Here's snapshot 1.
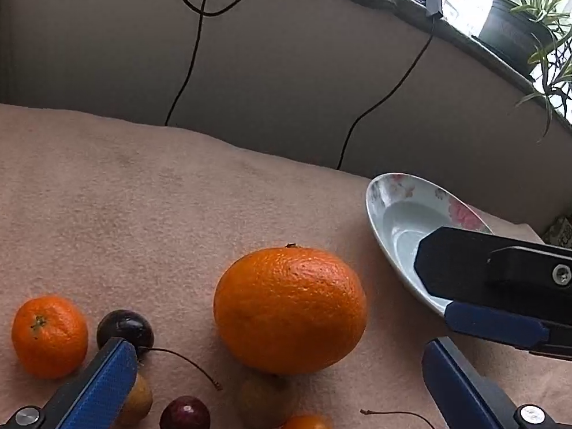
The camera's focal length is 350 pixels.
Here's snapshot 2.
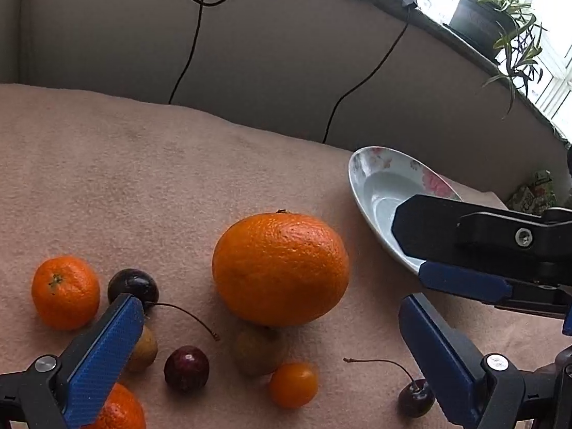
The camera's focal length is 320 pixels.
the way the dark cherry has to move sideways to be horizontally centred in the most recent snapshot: right.
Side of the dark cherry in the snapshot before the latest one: left.
